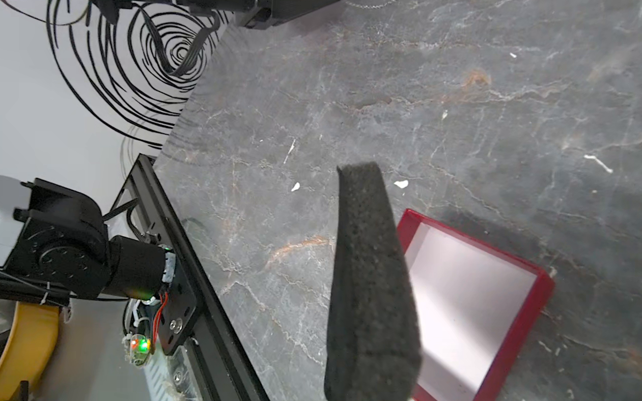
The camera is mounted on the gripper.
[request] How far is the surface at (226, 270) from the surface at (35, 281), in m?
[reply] 0.167m
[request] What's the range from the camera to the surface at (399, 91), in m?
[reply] About 0.282m.
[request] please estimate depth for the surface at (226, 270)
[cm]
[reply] Its depth is about 36.1cm.
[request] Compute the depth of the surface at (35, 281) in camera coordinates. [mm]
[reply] 336mm or so.
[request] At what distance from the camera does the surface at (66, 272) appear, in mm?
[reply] About 341mm.
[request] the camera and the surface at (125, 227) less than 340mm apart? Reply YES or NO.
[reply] NO.
